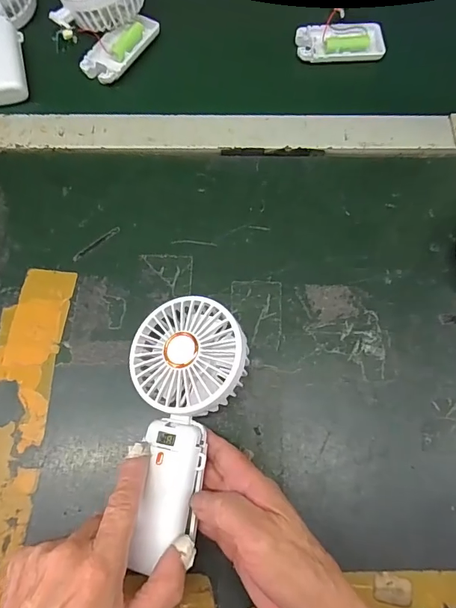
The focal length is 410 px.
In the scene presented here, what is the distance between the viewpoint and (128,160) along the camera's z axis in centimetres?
41.2

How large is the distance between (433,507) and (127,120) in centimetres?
44.2

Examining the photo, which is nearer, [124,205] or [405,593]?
[405,593]

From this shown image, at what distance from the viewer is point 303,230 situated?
0.40m

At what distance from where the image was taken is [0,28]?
42.7 cm

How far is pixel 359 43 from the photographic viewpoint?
457 mm

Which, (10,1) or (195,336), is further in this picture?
(10,1)

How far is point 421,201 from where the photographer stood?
413mm

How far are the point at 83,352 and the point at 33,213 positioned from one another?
146mm

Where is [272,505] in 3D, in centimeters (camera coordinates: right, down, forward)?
(2.7, 12.3, 25.3)

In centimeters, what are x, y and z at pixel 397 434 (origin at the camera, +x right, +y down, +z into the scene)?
(13.9, 10.7, 34.0)

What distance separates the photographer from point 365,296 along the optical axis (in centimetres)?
37.9

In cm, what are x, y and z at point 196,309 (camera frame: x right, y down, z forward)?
(-2.4, 0.4, 31.7)

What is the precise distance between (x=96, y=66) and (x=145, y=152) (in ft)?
0.38

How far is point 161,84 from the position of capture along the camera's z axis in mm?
671

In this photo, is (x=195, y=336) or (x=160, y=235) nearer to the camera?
(x=195, y=336)

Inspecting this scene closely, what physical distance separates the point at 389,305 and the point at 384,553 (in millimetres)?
199

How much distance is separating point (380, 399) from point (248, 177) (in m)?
0.24

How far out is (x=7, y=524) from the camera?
0.31 meters

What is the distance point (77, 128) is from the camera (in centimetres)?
41.6

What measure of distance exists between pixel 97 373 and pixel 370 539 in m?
0.25

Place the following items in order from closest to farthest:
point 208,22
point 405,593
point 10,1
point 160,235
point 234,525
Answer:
1. point 234,525
2. point 405,593
3. point 160,235
4. point 10,1
5. point 208,22

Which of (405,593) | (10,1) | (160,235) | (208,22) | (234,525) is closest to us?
(234,525)
